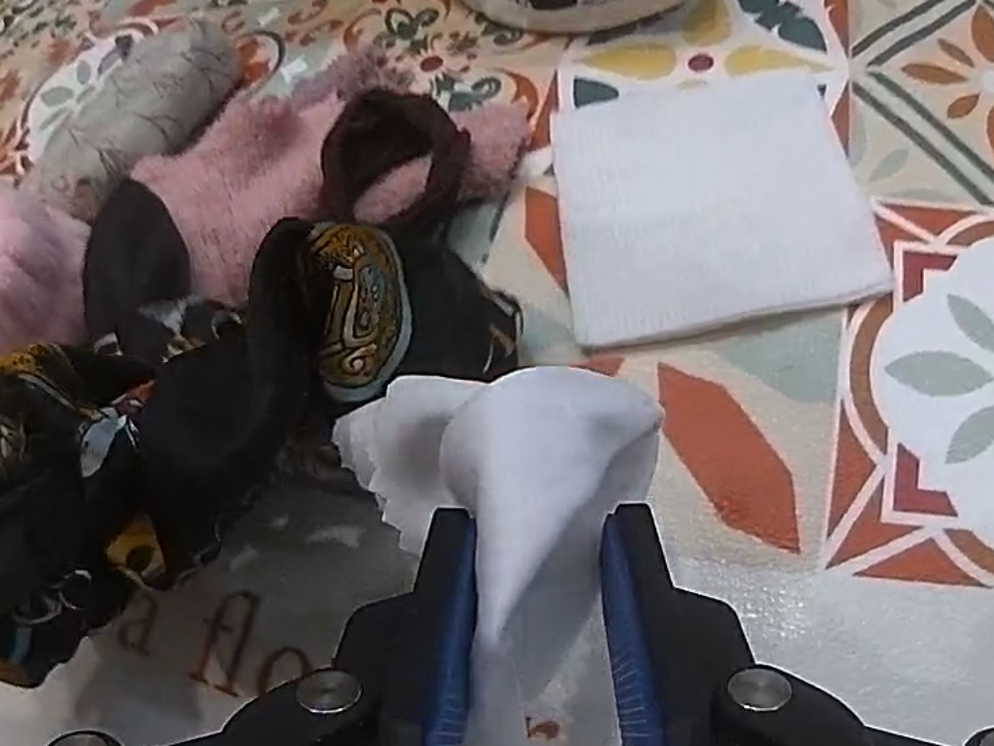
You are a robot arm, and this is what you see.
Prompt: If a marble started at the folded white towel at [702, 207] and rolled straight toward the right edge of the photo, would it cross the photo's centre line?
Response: no

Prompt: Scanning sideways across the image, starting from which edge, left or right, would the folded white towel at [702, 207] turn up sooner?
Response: right

